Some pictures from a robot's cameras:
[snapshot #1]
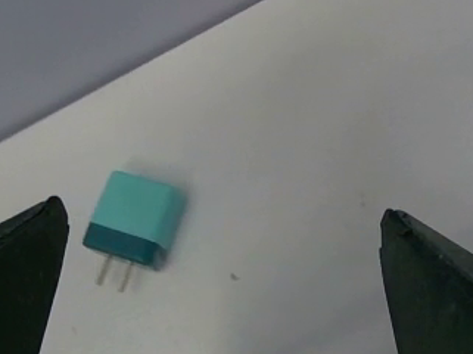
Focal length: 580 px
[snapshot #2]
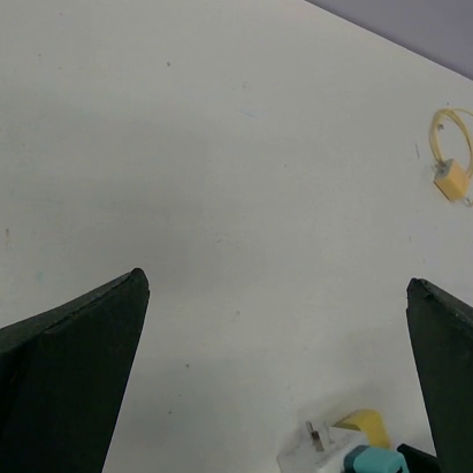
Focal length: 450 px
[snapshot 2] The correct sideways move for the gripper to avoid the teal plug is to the left.
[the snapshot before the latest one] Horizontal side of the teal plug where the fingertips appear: right
